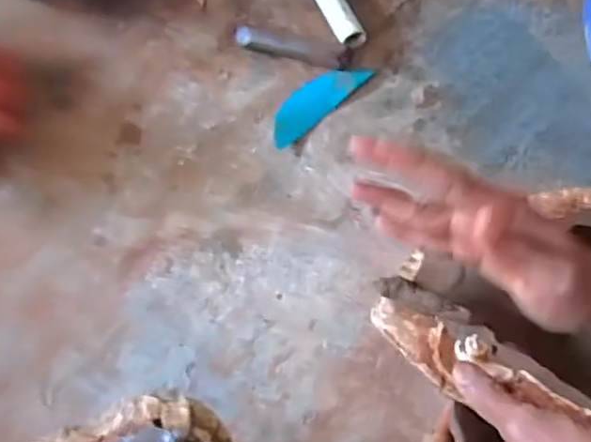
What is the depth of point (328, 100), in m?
0.571
